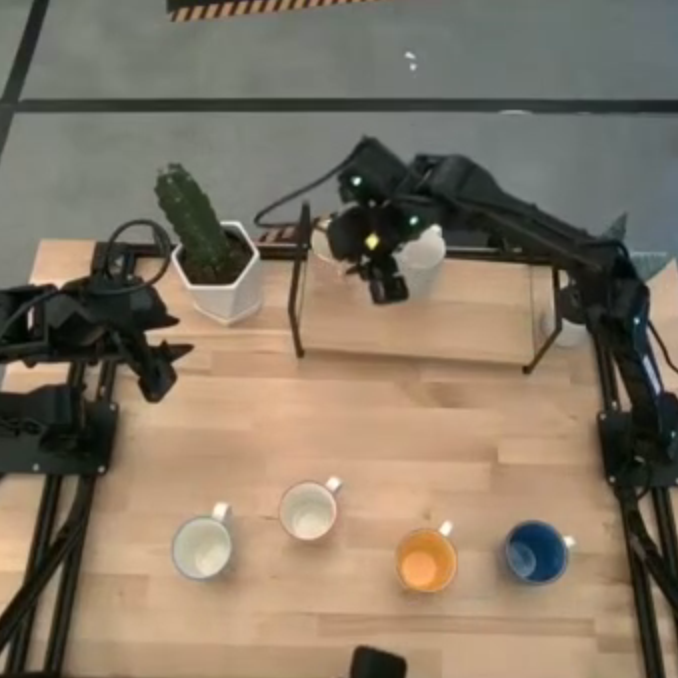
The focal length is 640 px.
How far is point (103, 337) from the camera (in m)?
0.763
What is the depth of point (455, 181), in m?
0.716
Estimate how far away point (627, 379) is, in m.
0.857
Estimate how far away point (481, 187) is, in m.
0.722
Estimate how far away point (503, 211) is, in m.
0.720
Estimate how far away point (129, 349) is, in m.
0.797
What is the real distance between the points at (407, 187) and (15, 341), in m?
0.469
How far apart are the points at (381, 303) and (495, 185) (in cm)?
21.8
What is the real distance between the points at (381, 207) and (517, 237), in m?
0.189
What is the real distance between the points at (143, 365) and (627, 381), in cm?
63.9
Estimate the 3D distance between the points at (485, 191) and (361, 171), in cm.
14.8
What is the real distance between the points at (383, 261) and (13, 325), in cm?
46.1
